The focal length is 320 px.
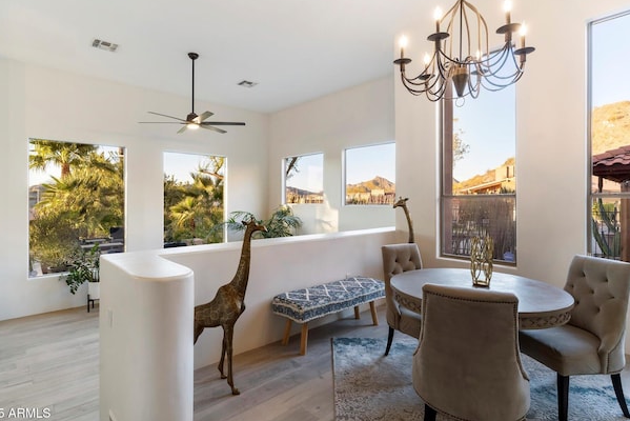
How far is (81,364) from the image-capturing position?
290 centimetres

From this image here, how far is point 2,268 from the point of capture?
13.9 ft

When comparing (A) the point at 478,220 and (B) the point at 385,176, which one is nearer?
(A) the point at 478,220

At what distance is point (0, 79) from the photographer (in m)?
4.21

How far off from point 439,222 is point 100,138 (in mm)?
5117

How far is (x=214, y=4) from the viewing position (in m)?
3.27

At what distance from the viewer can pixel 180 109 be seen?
5.86 m

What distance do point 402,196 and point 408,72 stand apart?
159 centimetres

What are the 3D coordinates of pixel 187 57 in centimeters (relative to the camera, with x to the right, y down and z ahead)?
(-174, -209, 440)

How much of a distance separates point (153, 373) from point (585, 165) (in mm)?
3656

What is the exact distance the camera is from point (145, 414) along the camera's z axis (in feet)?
4.77

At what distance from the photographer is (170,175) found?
230 inches

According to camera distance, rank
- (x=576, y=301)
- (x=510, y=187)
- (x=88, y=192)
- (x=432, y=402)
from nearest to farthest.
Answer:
(x=432, y=402), (x=576, y=301), (x=510, y=187), (x=88, y=192)

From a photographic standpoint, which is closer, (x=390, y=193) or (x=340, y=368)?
(x=340, y=368)

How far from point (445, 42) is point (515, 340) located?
3.07m

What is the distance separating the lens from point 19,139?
4.34 metres

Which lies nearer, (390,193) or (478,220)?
(478,220)

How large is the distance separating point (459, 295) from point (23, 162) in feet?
18.3

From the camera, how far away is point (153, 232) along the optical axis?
5.54 meters

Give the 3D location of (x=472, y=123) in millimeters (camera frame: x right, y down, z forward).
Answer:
(1820, -1002, 3751)

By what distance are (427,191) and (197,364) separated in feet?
10.2

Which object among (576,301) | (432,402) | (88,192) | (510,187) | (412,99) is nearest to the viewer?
(432,402)

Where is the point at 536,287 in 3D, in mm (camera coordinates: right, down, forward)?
(1495, 521, 2202)
